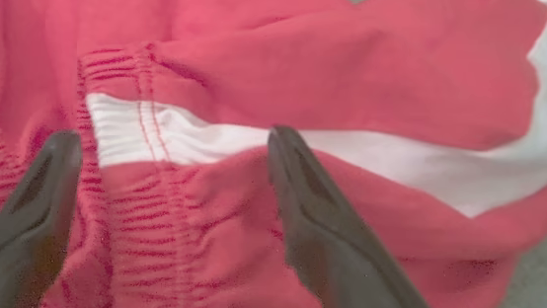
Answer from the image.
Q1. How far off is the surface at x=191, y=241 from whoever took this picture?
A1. Approx. 0.111 meters

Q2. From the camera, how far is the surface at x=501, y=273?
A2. Approx. 0.165 meters

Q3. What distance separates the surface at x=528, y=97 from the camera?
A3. Approx. 0.167 meters

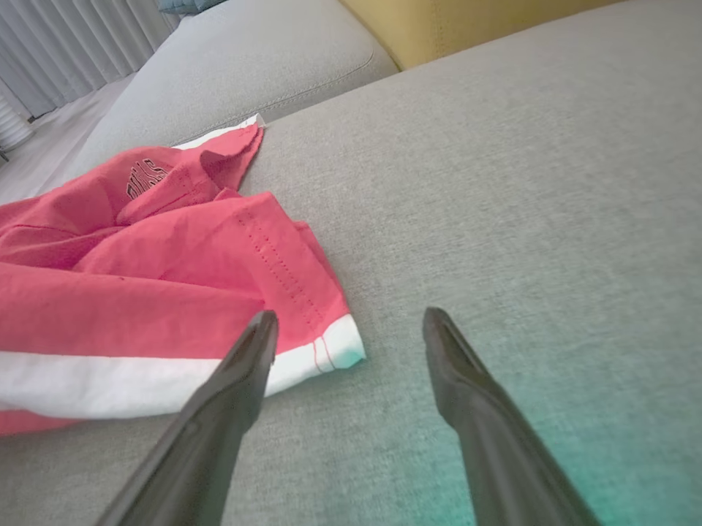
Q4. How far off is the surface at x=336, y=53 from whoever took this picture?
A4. Approx. 0.529 meters

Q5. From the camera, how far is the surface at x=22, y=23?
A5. Approx. 2.773 meters

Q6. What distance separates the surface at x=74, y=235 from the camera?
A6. Approx. 0.206 meters

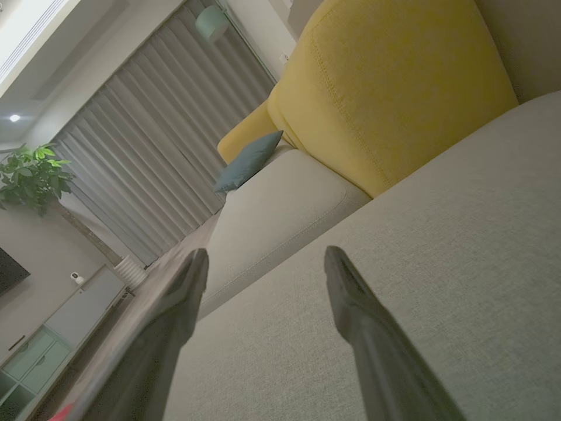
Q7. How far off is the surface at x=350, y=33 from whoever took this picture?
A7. Approx. 0.514 meters

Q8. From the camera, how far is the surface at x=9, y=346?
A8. Approx. 2.009 meters

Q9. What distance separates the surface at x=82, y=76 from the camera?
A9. Approx. 3.297 meters

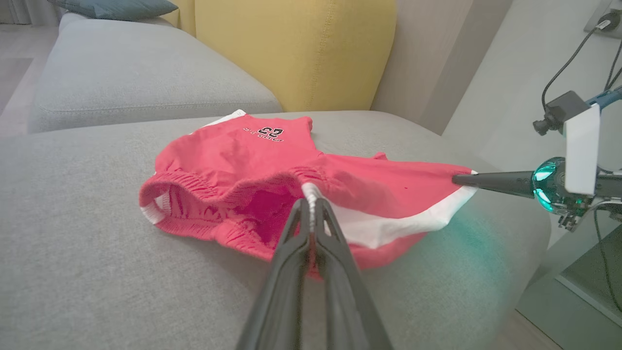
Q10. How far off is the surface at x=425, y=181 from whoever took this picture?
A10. Approx. 0.300 meters

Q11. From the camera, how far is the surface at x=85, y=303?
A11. Approx. 0.150 meters

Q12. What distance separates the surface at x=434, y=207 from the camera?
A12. Approx. 0.259 meters

